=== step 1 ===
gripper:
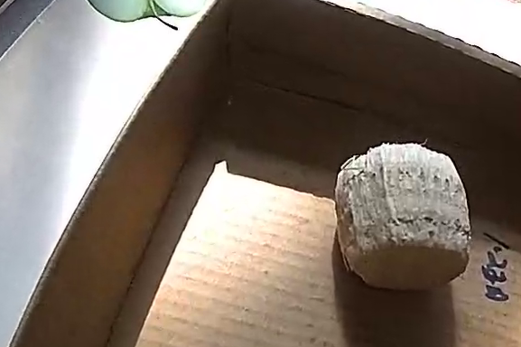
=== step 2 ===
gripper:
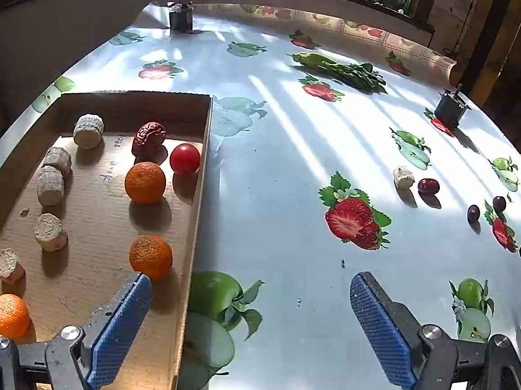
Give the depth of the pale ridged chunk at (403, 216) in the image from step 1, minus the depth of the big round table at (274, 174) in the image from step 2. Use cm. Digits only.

-15

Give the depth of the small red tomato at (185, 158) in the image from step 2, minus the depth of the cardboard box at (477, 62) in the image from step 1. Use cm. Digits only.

8

